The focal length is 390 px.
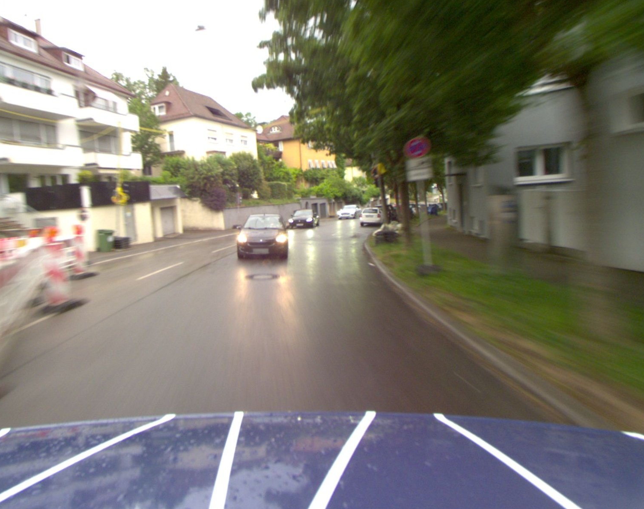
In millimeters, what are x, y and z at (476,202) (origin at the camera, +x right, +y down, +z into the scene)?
(5704, -2105, 16634)

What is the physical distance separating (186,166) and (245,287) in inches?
1058

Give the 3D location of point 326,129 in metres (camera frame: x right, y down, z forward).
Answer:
(0.03, -5.26, 16.43)

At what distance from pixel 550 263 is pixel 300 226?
21.1 m

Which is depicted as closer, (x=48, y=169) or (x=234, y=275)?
(x=234, y=275)

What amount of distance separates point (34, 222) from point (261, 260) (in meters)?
11.9

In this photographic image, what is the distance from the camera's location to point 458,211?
68.1 feet

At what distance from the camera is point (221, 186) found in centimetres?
3017

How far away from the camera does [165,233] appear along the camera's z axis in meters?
25.3

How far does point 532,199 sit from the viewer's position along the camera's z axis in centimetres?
1179

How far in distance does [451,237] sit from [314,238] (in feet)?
22.6

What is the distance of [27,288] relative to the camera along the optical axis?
6282 mm

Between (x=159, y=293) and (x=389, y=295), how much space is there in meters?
4.69

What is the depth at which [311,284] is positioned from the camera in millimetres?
9001

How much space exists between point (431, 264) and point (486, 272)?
1.27 meters

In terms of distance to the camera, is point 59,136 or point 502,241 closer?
point 502,241

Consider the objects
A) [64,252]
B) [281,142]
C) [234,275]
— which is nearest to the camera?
[234,275]

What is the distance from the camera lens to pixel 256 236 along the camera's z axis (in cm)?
1318

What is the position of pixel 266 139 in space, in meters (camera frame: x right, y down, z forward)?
(-9.10, -18.07, 59.60)

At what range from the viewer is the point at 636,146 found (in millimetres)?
7987

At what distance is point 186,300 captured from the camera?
7.27 metres

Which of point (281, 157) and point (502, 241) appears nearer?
point (502, 241)

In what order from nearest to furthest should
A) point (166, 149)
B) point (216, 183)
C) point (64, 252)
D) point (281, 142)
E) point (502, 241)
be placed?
point (502, 241) → point (64, 252) → point (216, 183) → point (166, 149) → point (281, 142)
